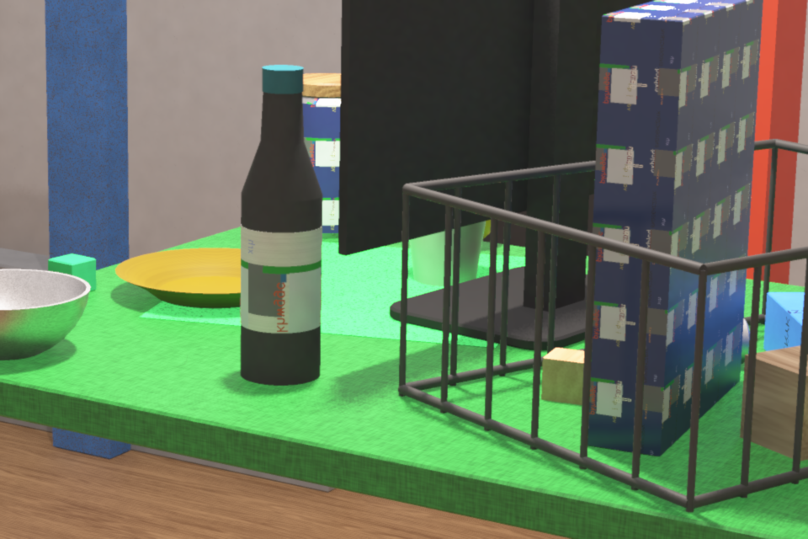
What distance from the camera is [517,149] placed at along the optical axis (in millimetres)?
1677

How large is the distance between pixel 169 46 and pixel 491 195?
333.3cm

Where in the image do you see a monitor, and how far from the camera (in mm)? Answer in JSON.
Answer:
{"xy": [472, 120], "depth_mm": 1622}

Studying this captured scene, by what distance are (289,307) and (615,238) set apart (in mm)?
273

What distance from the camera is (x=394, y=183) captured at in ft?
5.10

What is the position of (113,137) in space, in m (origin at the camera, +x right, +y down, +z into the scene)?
(-0.500, -0.227, 3.536)

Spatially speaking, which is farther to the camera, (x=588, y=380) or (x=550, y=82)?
(x=550, y=82)

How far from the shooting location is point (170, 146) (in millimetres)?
4951

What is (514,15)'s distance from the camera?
164.4 cm

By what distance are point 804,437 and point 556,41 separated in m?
0.43

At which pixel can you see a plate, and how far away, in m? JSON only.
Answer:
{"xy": [188, 276], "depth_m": 1.817}

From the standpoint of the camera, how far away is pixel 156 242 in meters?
5.03

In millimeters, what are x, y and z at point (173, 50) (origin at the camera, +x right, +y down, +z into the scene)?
(-548, -522, 4893)

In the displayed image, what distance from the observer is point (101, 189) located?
3.55 m

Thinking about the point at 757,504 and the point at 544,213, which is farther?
the point at 544,213

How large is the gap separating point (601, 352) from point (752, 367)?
129mm

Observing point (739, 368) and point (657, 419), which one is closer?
point (657, 419)

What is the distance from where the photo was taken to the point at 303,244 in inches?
58.86

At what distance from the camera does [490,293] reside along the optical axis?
139.6 cm
